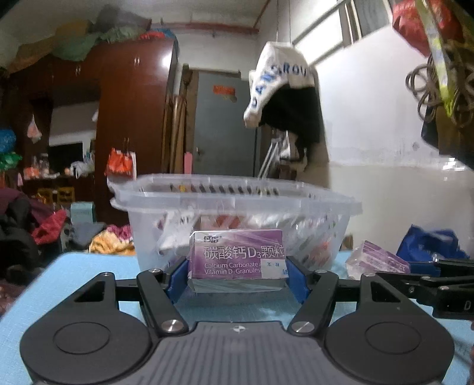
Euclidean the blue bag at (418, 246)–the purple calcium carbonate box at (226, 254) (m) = 0.704
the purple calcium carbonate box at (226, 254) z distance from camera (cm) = 13.6
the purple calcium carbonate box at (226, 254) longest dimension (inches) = 2.4
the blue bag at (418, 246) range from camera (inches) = 20.4
